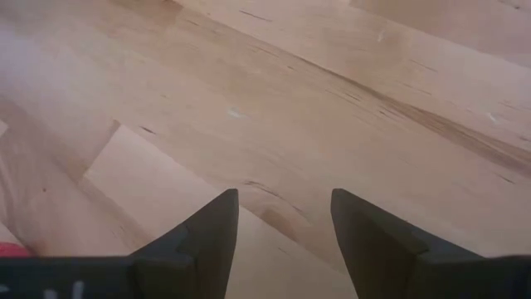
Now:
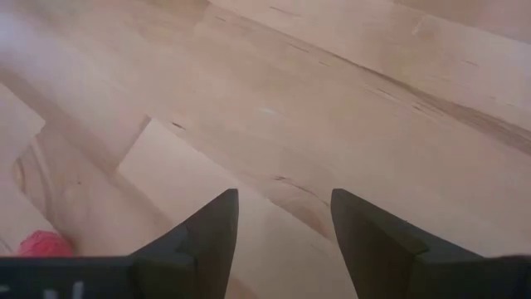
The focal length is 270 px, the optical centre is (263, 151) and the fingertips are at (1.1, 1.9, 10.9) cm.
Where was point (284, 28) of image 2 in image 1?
[254, 33]
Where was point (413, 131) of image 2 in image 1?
[379, 135]
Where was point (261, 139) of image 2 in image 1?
[231, 143]
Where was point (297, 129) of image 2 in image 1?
[267, 133]
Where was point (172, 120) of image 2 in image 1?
[141, 125]
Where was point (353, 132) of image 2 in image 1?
[322, 136]
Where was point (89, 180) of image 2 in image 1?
[56, 187]
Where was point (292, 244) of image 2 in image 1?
[262, 248]
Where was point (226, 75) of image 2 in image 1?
[197, 78]
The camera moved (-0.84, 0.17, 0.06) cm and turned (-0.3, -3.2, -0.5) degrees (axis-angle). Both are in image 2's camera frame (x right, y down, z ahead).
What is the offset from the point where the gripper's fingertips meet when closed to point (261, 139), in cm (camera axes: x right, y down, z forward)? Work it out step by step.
In image 1: (231, 143)
Lens distortion: small
With the camera's turn undone = (231, 143) rotated by (0.3, 3.2, 0.5) degrees = (246, 141)
Disparity in x = 246 − 261 = -15 px
Pixels from centre = 246 − 263 = -17 px
Depth = (focal length × move right − pixels from centre × move ahead) ÷ disparity = (270 × (-0.84) − (-17) × 0.06) ÷ (-15) = (-226.8 − (-1.02)) ÷ (-15) = -225.78 ÷ (-15) = 15.1 cm
Right of the camera = (x − centre x) × depth ÷ focal length = (261 − 263) × 15.1 ÷ 270 = -0.1 cm
Down from the camera = (y − centre y) × depth ÷ focal length = (139 − 151) × 15.1 ÷ 270 = -0.7 cm
From the fingertips = (right, down, depth) − fingertips = (-0.1, -0.7, 15.1) − (1.1, 1.9, 10.9) = (-1.2, -2.6, 4.2) cm
Between the fingers? no
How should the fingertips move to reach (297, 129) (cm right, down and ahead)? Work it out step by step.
In image 1: (267, 133)
Lens distortion: small
With the camera's turn undone = (267, 133) rotated by (0.3, 3.2, 0.5) degrees = (282, 132)
Disparity in x = 282 − 297 = -15 px
Pixels from centre = 282 − 263 = 19 px
Depth = (focal length × move right − pixels from centre × move ahead) ÷ disparity = (270 × (-0.84) − 19 × 0.06) ÷ (-15) = (-226.8 − 1.14) ÷ (-15) = -227.94 ÷ (-15) = 15.2 cm
Right of the camera = (x − centre x) × depth ÷ focal length = (297 − 263) × 15.2 ÷ 270 = 1.9 cm
Down from the camera = (y − centre y) × depth ÷ focal length = (129 − 151) × 15.2 ÷ 270 = -1.2 cm
From the fingertips = (right, down, depth) − fingertips = (1.9, -1.2, 15.2) − (1.1, 1.9, 10.9) = (0.8, -3.1, 4.3) cm
Between the fingers? no
